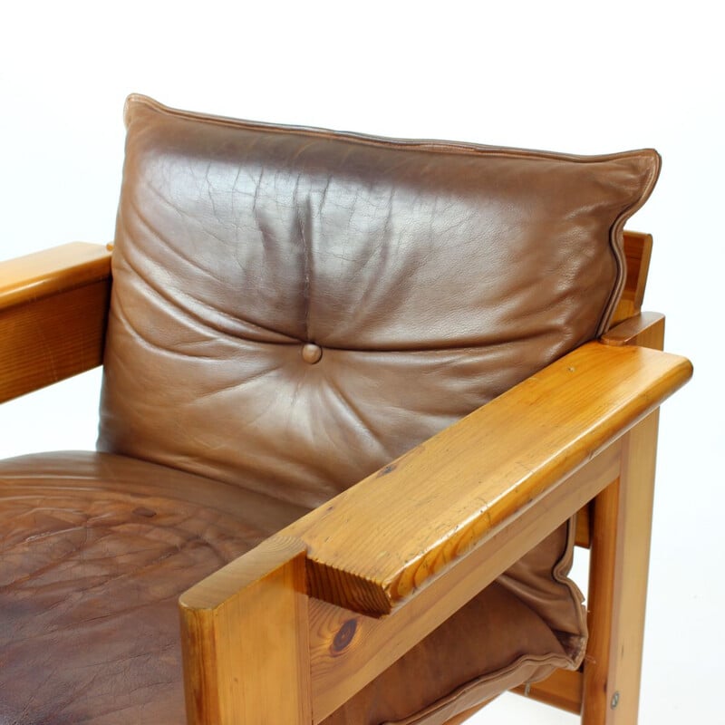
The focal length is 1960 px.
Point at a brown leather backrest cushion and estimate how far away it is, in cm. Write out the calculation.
Pixel: (339, 291)
Edge pixels: (108, 336), (652, 187)
Apparent size = sqrt((652 - 108)^2 + (336 - 187)^2) = 564 px
Actual size ≈ 58.3 cm
Distance = focal length * actual size / apparent size = 1960 * 58.3 / 564 = 202.6 cm
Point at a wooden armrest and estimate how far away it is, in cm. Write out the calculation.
Pixel: (475, 477)
Edge pixels: (196, 593), (667, 353)
Apparent size = sqrt((667 - 196)^2 + (593 - 353)^2) = 529 px
Actual size ≈ 44.2 cm
Distance = focal length * actual size / apparent size = 1960 * 44.2 / 529 = 163.8 cm
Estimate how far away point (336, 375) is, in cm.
202.3
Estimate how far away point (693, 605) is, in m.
2.561
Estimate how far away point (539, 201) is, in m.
1.914
